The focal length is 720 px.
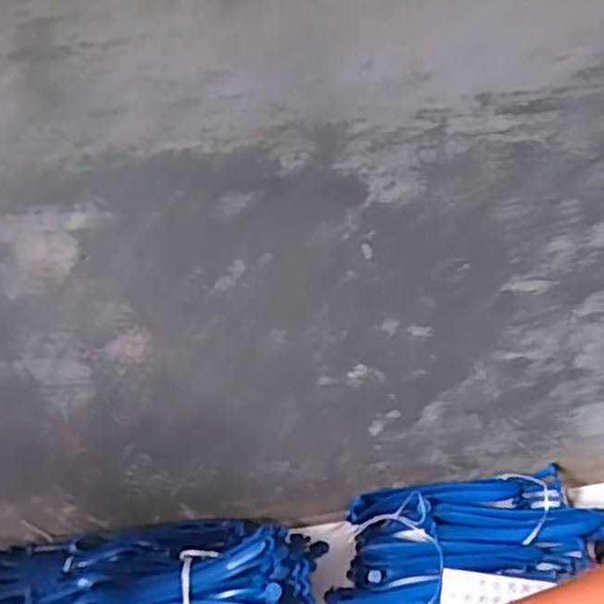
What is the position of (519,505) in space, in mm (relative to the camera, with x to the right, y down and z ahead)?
(201, 188, 647)

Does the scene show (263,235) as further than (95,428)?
No

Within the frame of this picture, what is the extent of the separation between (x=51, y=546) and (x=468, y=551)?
14.89 inches

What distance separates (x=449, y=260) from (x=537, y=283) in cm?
7.1

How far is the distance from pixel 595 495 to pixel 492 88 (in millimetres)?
439

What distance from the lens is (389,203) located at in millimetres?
454

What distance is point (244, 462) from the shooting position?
0.632 meters

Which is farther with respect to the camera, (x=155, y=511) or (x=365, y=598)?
(x=155, y=511)

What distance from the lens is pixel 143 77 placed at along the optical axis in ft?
1.294

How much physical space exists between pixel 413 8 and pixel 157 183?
0.179 metres

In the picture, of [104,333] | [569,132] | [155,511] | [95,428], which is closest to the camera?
[569,132]

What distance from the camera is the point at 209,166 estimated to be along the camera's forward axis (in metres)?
0.433

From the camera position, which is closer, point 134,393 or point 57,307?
point 57,307

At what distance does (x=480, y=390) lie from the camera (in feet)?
1.907

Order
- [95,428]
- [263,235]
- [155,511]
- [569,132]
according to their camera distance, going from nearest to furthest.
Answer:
[569,132] < [263,235] < [95,428] < [155,511]

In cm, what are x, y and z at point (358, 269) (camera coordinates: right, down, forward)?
(4.0, -2.2, 49.2)

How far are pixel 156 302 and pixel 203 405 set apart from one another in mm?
113

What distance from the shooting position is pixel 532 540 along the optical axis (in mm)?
617

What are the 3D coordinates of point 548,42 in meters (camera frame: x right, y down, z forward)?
(0.135, -0.142, 0.384)

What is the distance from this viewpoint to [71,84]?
39.6 centimetres

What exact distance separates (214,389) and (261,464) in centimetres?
10.4

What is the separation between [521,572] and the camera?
23.95 inches

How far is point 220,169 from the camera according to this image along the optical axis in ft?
1.427
